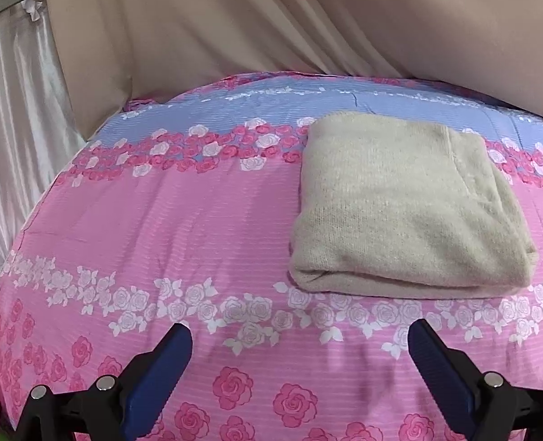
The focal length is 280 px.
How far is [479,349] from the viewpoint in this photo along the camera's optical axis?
0.188 m

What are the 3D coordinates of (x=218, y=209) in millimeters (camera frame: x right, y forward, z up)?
(-66, 346, 15)

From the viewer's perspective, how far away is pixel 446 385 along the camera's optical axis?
0.070m

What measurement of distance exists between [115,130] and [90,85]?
13.6cm

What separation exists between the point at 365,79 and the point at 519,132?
356 mm

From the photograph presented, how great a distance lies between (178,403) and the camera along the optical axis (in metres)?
0.206

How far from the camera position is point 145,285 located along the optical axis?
293 mm

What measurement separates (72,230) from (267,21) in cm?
53.7

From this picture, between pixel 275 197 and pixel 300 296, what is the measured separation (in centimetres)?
13.3

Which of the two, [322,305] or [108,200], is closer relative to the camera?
[322,305]

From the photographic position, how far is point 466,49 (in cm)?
38.5

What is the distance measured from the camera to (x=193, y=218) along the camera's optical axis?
0.343 meters

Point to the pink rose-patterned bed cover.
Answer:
(164, 230)

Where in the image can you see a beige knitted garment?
(407,211)

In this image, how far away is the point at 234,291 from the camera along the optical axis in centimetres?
27.3

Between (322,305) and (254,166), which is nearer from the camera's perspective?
(322,305)

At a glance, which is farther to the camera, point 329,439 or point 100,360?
point 100,360

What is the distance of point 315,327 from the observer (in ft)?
0.777

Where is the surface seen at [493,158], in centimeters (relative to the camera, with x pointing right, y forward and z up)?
(35.9, 34.6, 11.5)
